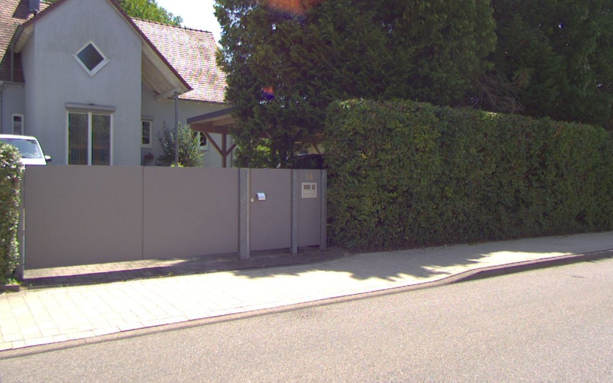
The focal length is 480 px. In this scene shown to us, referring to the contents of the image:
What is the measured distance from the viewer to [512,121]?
1164 centimetres

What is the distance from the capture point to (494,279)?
753 centimetres

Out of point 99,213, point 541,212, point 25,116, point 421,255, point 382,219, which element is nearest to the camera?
point 25,116

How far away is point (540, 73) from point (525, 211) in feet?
12.8

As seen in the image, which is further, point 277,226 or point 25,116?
point 277,226

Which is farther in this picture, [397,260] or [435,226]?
[435,226]

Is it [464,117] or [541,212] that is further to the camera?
[541,212]

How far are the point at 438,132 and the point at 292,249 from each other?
3.95m

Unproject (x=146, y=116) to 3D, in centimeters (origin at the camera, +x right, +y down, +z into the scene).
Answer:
(-738, -331, 2140)

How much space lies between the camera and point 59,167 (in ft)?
6.68

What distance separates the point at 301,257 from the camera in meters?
8.45

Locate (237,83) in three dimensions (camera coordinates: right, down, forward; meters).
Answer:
(-1.62, -2.41, 11.06)

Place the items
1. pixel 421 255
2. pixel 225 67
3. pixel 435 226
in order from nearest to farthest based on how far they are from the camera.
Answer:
pixel 421 255, pixel 435 226, pixel 225 67

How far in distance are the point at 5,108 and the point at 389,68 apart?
10017mm

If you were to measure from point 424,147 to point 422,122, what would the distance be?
18.6 inches

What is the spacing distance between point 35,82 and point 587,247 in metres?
10.8

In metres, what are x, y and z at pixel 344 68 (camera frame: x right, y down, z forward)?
(0.82, -2.60, 10.66)

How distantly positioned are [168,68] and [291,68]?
9969mm

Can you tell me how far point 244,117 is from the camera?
10.6m

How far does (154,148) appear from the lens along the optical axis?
2163cm

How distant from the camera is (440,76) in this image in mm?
11419

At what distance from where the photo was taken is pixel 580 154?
13.6m

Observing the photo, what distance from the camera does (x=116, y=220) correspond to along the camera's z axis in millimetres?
6800
